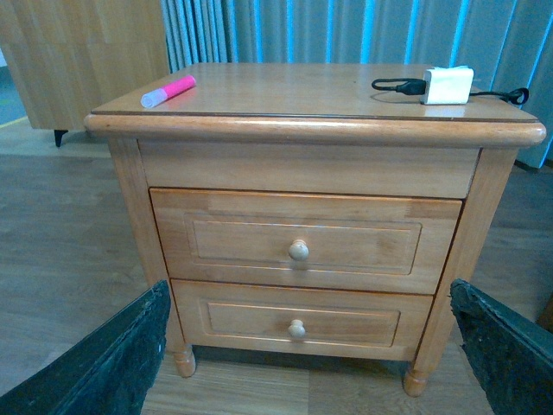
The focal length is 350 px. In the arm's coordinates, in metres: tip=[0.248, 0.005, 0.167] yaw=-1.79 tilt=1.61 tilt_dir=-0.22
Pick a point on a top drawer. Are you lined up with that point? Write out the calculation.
Top drawer: pixel (307, 238)
Spot straight below the gripper: below the image
Gap right in the image ≈ 0.024 m
Gap up in the image ≈ 0.289 m
Image right, in the arm's axes = (cos(yaw), sin(yaw)) = (cos(-1.79), sin(-1.79)) = (-0.217, -0.976)
Image up, in the arm's axes = (-sin(yaw), cos(yaw)) = (0.976, -0.217)
Move = gap right * image right + gap up * image up = 0.024 * (-0.217, -0.976) + 0.289 * (0.976, -0.217) = (0.277, -0.086) m
New position = tip + move = (0.248, 0.005) + (0.277, -0.086) = (0.525, -0.081) m
Length of the move = sqrt(0.277^2 + (-0.086)^2) = 0.290 m
Lined up (within 0.02 m)? 0.290 >= 0.02, so no
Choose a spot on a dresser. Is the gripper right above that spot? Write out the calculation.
Dresser: pixel (294, 130)
Spot straight below the gripper: below the image
Gap right in the image ≈ 0.008 m
Gap up in the image ≈ 0.267 m
Image right, in the arm's axes = (cos(yaw), sin(yaw)) = (cos(-1.79), sin(-1.79)) = (-0.217, -0.976)
Image up, in the arm's axes = (-sin(yaw), cos(yaw)) = (0.976, -0.217)
Move = gap right * image right + gap up * image up = 0.008 * (-0.217, -0.976) + 0.267 * (0.976, -0.217) = (0.259, -0.066) m
New position = tip + move = (0.248, 0.005) + (0.259, -0.066) = (0.507, -0.061) m
Length of the move = sqrt(0.259^2 + (-0.066)^2) = 0.267 m
Lined up (within 0.02 m)? 0.267 >= 0.02, so no
